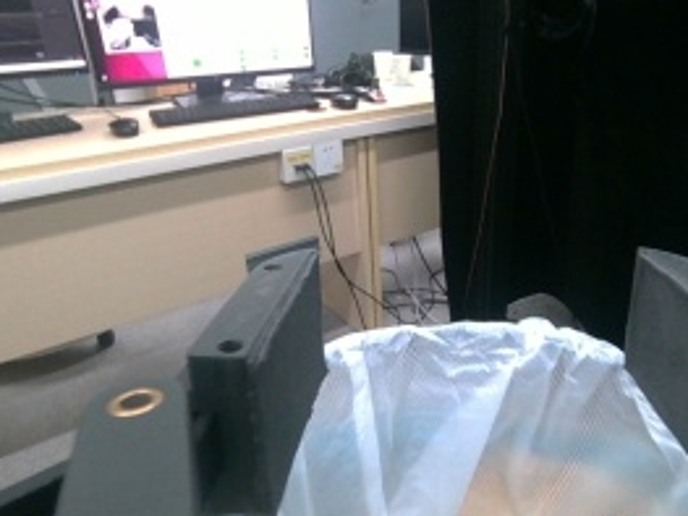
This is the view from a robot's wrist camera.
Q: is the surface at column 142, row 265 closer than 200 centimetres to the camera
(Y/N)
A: Y.
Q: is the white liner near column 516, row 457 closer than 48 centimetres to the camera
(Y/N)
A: Y.
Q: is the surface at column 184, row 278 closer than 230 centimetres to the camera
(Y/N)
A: Y.
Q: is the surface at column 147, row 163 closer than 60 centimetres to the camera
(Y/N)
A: N.
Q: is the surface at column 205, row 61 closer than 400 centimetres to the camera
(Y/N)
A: Y.
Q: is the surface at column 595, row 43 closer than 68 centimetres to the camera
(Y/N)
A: N.
